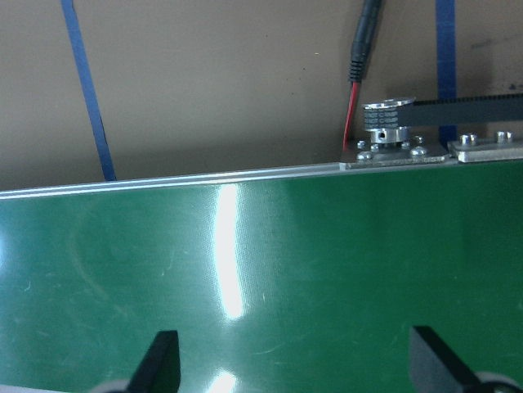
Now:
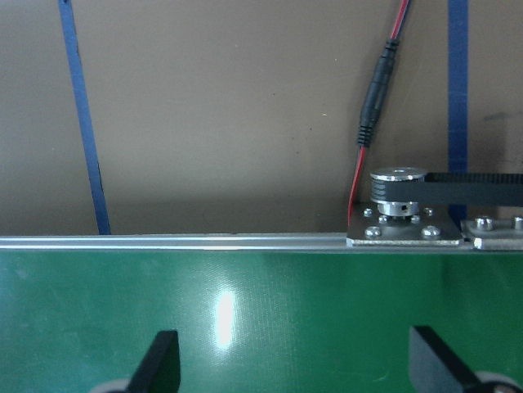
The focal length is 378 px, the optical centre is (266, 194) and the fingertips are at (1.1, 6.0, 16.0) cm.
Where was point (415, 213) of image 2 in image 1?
[405, 139]
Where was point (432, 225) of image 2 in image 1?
[420, 146]
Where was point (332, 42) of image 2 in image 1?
out of view
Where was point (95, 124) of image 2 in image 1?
[94, 78]
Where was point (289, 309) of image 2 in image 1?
[287, 240]
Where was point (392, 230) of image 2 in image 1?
[383, 155]
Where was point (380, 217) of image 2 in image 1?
[372, 146]
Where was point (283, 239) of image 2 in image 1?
[278, 170]
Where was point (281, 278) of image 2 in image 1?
[278, 207]
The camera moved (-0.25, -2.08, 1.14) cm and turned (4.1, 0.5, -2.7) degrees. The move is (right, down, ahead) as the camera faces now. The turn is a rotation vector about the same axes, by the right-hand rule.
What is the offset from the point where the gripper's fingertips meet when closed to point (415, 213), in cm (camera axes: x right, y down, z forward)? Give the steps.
Same point in image 1: (405, 139)
Lens distortion: small
With the camera's turn undone = (405, 139) rotated by (-4.1, -0.5, 2.7) degrees = (402, 173)
Disparity in y = 173 - 213 = -40 px
Pixels from centre = 173 - 194 = -21 px
Depth = (focal length * move down - pixels from centre * move ahead) / disparity = (378 * (-2.08) - (-21) * 1.14) / (-40) = (-786.24 - (-23.94)) / (-40) = -762.3 / (-40) = 19.1 cm
Right of the camera = (x - centre x) * depth / focal length = (415 - 266) * 19.1 / 378 = 7.5 cm
Down from the camera = (y - centre y) * depth / focal length = (213 - 194) * 19.1 / 378 = 1.0 cm
From the fingertips = (right, down, depth) - fingertips = (7.5, 1.0, 19.1) - (1.1, 6.0, 16.0) = (6.4, -5.0, 3.1) cm
Between the fingers? no
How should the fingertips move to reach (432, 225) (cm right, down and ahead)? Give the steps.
Same point in image 1: (420, 146)
Lens distortion: small
With the camera's turn undone = (420, 146) rotated by (-4.1, -0.5, 2.7) degrees = (417, 181)
Disparity in y = 181 - 225 = -44 px
Pixels from centre = 181 - 194 = -13 px
Depth = (focal length * move down - pixels from centre * move ahead) / disparity = (378 * (-2.08) - (-13) * 1.14) / (-44) = (-786.24 - (-14.82)) / (-44) = -771.42 / (-44) = 17.5 cm
Right of the camera = (x - centre x) * depth / focal length = (432 - 266) * 17.5 / 378 = 7.7 cm
Down from the camera = (y - centre y) * depth / focal length = (225 - 194) * 17.5 / 378 = 1.4 cm
From the fingertips = (right, down, depth) - fingertips = (7.7, 1.4, 17.5) - (1.1, 6.0, 16.0) = (6.6, -4.6, 1.5) cm
Between the fingers? no
